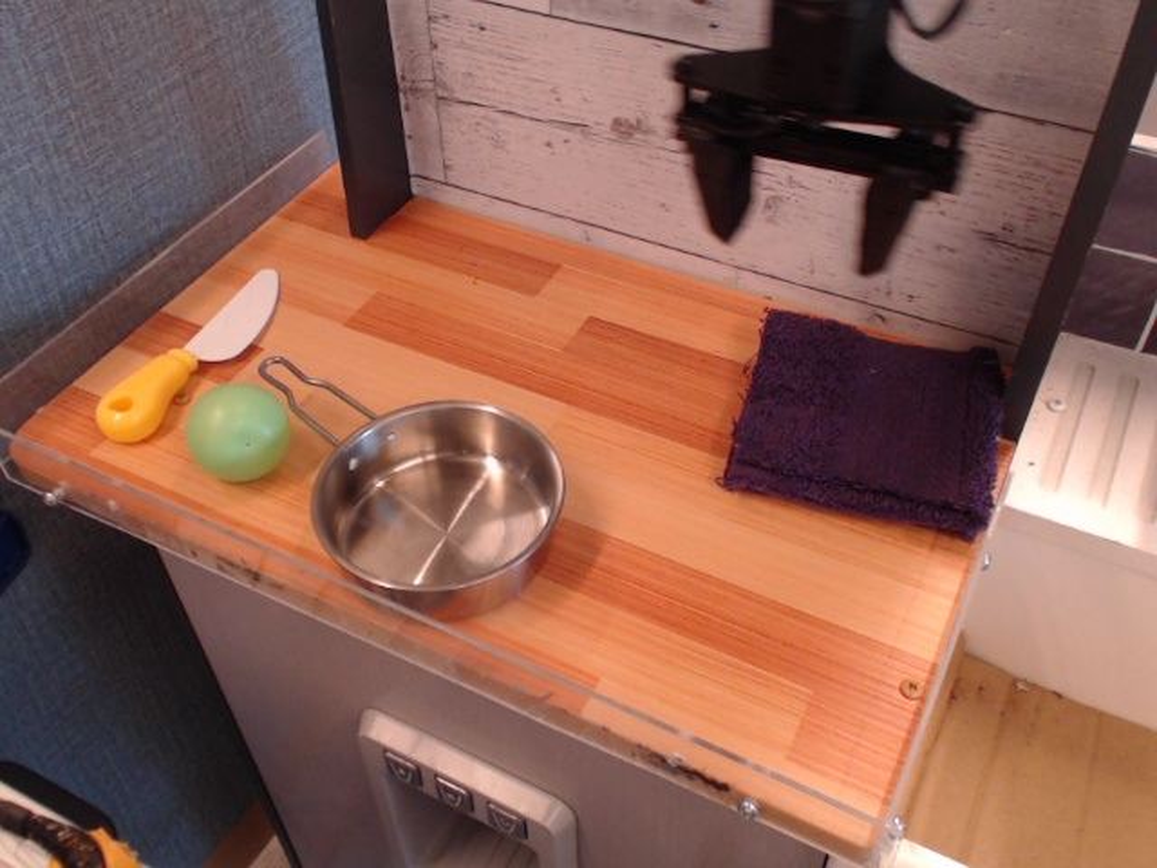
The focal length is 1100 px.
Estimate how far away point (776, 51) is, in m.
0.351
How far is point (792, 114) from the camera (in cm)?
36.4
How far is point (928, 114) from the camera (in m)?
0.353
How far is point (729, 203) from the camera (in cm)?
40.8
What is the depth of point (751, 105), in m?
0.396
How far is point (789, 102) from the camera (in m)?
0.363
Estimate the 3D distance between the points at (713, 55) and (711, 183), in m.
0.044
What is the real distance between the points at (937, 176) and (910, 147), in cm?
1.4
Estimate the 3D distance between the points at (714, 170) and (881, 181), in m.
0.060
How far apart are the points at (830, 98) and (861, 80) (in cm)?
1.5
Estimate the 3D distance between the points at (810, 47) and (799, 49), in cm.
0.4
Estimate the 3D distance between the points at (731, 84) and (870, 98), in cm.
4.7
